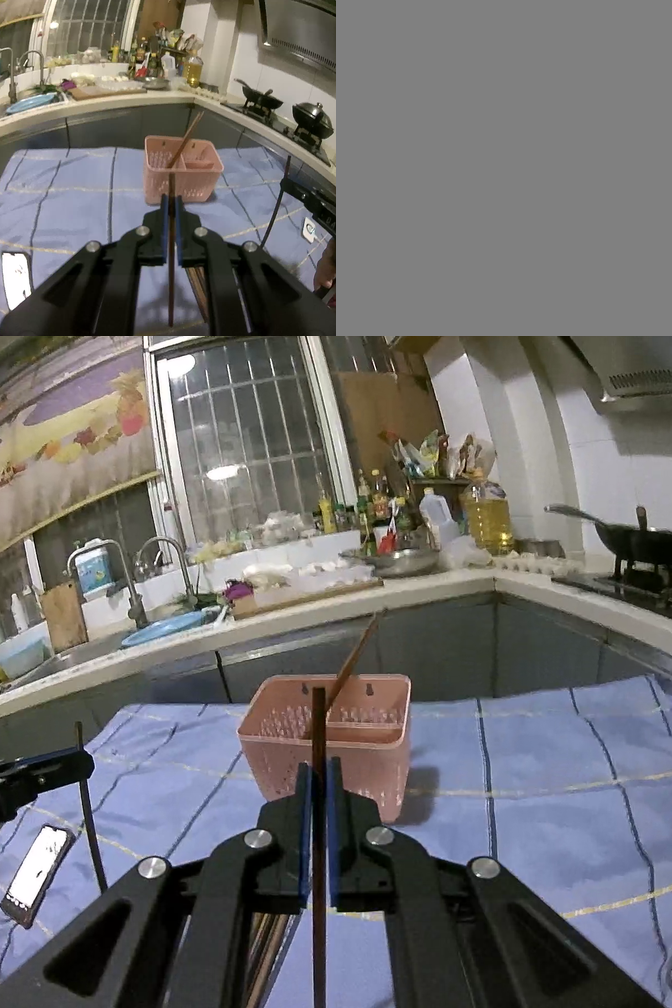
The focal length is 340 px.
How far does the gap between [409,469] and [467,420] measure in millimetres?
372

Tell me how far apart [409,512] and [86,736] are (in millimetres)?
1251

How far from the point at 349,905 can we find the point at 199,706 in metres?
0.61

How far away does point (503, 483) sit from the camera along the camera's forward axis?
99.8 cm

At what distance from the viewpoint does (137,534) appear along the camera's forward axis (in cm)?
112.6

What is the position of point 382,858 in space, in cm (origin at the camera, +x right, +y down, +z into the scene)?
(1.2, 4.6, 7.5)

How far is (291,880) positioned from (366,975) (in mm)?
213

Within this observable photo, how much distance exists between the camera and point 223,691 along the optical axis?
77.9 cm

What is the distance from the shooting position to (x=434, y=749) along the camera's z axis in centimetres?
41.4

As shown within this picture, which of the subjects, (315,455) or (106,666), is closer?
(106,666)

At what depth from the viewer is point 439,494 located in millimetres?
1095

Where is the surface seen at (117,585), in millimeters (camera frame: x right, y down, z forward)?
(-843, -346, 1097)

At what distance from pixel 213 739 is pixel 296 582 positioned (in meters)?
0.59

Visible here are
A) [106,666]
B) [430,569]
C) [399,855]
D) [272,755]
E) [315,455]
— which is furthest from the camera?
[315,455]

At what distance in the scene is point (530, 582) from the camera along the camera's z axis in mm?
723

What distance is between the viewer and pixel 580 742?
34.8 centimetres

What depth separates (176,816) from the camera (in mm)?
354

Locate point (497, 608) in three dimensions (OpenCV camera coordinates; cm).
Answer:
(45.4, -18.2, 86.9)

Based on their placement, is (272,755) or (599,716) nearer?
(272,755)

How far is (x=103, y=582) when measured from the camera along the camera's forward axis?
1069 mm

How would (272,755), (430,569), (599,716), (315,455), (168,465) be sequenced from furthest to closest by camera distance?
(315,455) > (168,465) > (430,569) > (599,716) > (272,755)

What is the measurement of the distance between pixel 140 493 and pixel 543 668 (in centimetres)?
152.0
